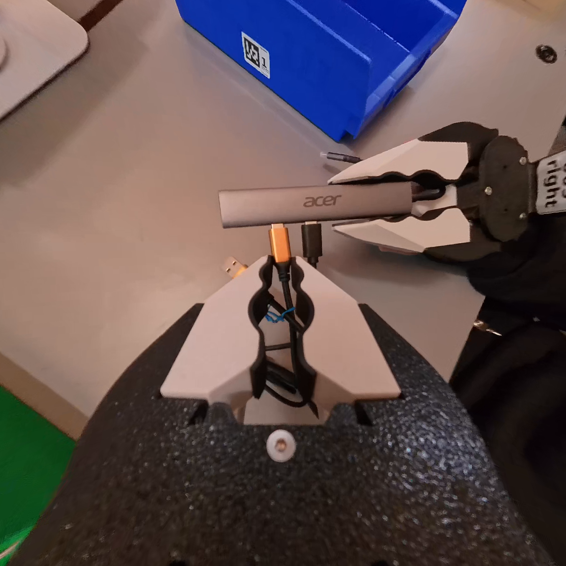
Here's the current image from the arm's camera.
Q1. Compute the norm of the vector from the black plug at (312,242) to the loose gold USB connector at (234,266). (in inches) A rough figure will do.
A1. 5

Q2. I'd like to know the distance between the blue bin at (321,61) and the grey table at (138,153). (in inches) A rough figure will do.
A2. 9

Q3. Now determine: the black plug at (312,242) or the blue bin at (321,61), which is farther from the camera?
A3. blue bin

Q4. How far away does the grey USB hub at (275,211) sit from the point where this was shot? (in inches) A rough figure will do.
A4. 6

